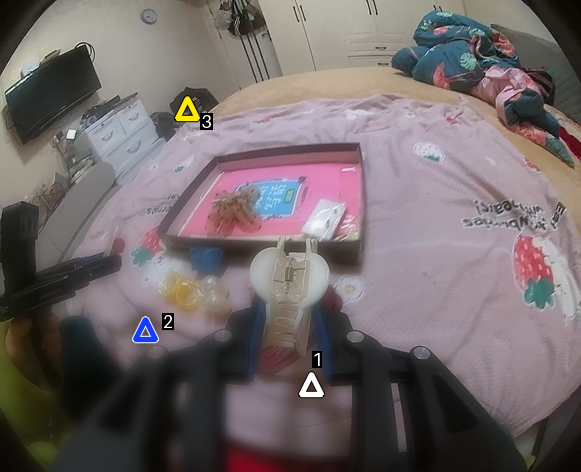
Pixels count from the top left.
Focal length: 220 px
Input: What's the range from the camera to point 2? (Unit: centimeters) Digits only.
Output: 24.0
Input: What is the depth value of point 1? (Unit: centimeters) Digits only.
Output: 16.6
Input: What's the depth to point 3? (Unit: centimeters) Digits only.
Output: 182.5
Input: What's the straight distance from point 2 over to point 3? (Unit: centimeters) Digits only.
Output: 230.7
